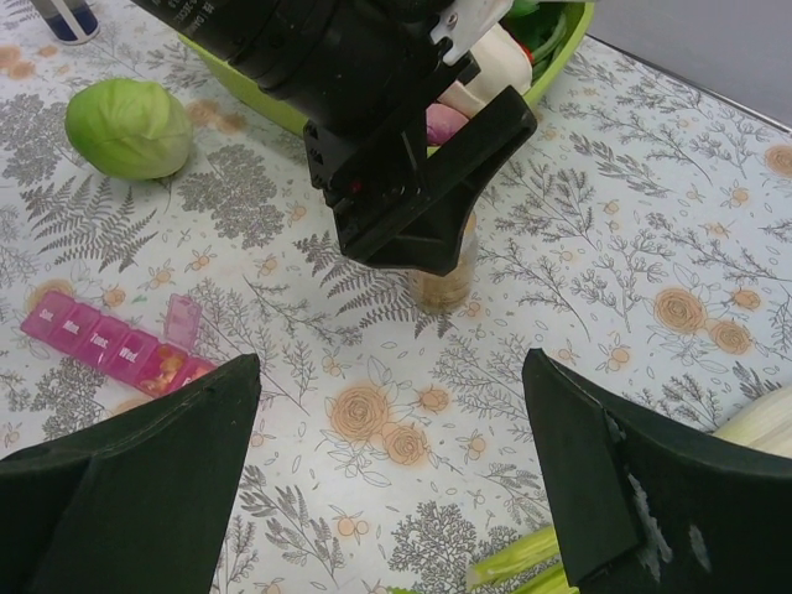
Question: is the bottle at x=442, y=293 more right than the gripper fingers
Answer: yep

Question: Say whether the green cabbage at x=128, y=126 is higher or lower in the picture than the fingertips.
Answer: higher

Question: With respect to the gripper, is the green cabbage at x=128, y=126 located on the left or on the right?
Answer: left

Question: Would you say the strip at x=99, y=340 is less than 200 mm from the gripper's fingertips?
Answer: nope

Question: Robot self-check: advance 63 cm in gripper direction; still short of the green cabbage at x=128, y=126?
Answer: nope

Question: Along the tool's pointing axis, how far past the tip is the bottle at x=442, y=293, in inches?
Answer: roughly 6 in

